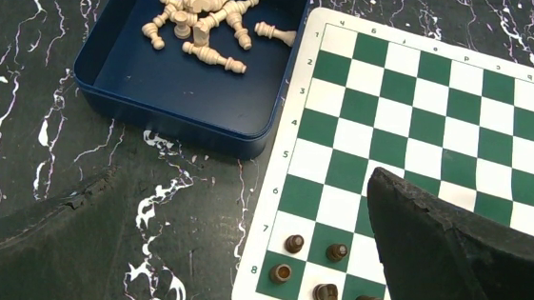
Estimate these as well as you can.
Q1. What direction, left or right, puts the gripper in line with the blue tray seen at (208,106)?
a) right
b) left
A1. b

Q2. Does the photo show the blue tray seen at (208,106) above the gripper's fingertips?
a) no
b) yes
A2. b

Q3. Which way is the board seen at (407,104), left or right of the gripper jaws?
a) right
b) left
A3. a

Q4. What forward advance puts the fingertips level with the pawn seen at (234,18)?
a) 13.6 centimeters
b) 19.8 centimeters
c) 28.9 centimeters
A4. c

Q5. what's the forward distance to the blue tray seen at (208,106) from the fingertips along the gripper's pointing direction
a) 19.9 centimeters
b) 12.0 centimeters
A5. a

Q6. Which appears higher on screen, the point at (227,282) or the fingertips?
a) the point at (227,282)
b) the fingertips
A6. b

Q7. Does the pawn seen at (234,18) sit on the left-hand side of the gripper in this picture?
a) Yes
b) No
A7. a

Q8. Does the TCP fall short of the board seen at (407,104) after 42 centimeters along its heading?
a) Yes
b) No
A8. b

